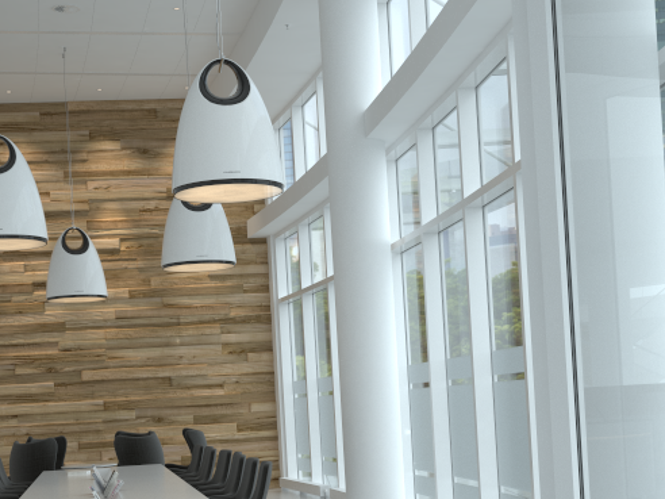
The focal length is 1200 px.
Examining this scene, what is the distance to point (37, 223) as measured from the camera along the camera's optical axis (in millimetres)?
11247

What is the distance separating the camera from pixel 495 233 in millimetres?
10716

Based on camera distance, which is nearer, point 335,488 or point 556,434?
point 556,434

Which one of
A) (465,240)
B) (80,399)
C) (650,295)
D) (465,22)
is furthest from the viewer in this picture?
(80,399)

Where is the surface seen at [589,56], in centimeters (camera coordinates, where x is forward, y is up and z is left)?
(396, 61, -82)

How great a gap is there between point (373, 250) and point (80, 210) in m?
8.39

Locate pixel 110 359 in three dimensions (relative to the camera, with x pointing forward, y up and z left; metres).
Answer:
(19.96, -1.83, 3.74)

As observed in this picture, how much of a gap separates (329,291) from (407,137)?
453cm

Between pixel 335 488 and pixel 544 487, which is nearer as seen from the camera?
pixel 544 487

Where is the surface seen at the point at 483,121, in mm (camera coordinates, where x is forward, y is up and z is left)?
(11024, 1137, -1347)

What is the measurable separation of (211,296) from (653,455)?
1692 cm

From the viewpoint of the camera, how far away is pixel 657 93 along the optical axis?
3.79 m

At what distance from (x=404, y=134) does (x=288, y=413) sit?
314 inches

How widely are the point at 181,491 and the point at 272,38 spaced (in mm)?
7678

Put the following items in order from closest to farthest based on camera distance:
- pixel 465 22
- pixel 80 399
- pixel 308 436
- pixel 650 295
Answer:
pixel 650 295, pixel 465 22, pixel 308 436, pixel 80 399

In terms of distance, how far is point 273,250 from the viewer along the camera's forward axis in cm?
2040

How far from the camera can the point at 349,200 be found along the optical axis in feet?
43.7

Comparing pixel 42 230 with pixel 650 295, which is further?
pixel 42 230

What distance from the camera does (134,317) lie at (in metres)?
20.1

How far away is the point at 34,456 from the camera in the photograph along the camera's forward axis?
607 inches

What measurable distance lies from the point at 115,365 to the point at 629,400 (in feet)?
55.2

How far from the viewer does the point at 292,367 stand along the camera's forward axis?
65.9ft

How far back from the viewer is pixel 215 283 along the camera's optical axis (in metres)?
20.4
